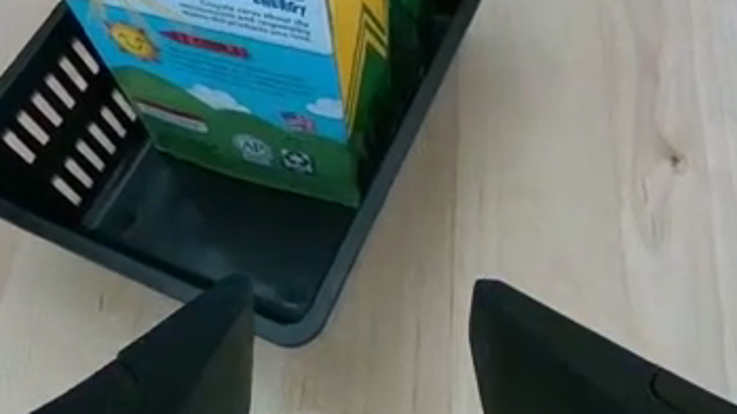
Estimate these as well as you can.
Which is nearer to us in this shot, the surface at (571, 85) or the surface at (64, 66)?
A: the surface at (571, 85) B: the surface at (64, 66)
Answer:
B
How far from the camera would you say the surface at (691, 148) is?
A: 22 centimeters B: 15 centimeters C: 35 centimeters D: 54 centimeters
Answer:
A
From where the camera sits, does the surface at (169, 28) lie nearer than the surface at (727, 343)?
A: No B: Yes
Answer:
B
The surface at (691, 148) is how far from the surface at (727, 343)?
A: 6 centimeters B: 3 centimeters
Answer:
A
